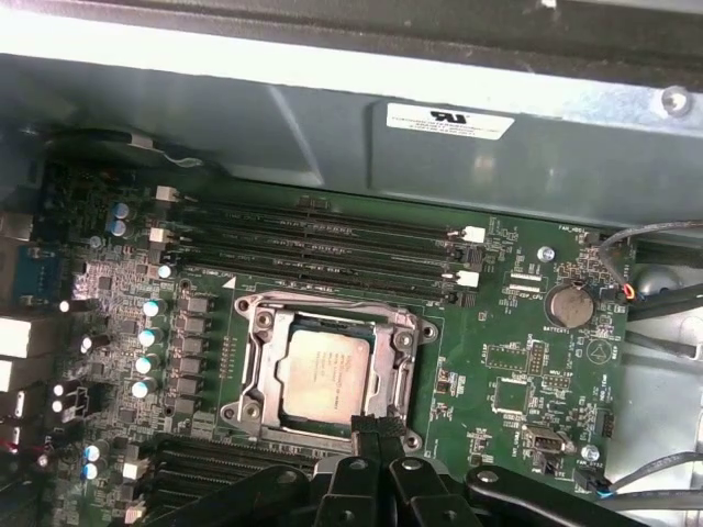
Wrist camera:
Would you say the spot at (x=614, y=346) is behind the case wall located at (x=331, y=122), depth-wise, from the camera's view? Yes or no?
yes
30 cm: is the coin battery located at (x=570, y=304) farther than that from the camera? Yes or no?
no
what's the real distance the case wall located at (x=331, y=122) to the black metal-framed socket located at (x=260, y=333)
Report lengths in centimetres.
13.1 cm or so.
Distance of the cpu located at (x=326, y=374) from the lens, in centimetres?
About 21.4 cm from the camera.
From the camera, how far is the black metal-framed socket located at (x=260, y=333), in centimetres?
Depth: 22.2 cm.
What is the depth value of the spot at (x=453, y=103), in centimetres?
7.2 cm, roughly.
